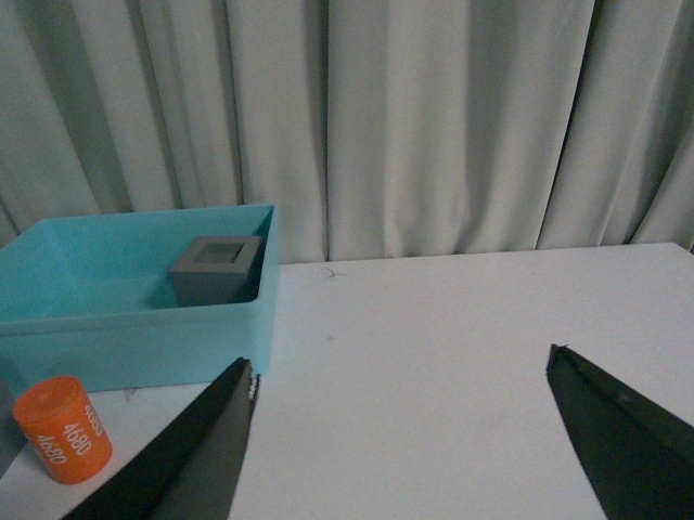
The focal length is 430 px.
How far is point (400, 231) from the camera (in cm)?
65.6
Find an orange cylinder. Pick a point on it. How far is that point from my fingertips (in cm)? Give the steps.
Where the fingertips would meet: at (381, 362), depth ≈ 10.0 cm
Orange cylinder: at (54, 412), depth ≈ 32.1 cm
Ahead = object depth - fingertip depth = 32.1 - 10.0 = 22.1 cm
Right of the fingertips ≈ -22.8 cm
Down from the fingertips ≈ 8.8 cm
Straight-line distance = √(ahead² + right² + down²) = √(22.1² + (-22.8)² + 8.8²) = 32.9 cm
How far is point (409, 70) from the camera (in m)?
0.52
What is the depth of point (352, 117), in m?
0.53
